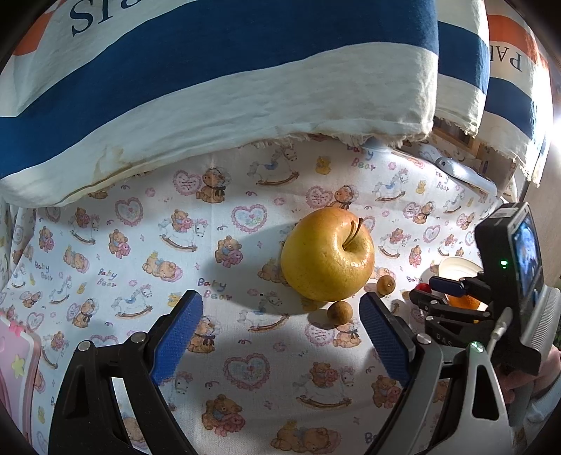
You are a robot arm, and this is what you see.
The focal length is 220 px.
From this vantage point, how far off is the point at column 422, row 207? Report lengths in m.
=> approx. 0.236 m
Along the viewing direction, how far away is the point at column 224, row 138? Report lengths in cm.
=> approx. 11.1 cm
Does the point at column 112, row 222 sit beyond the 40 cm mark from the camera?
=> no
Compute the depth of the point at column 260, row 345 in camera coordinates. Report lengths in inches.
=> approx. 6.4 in
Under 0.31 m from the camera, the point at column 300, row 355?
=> yes
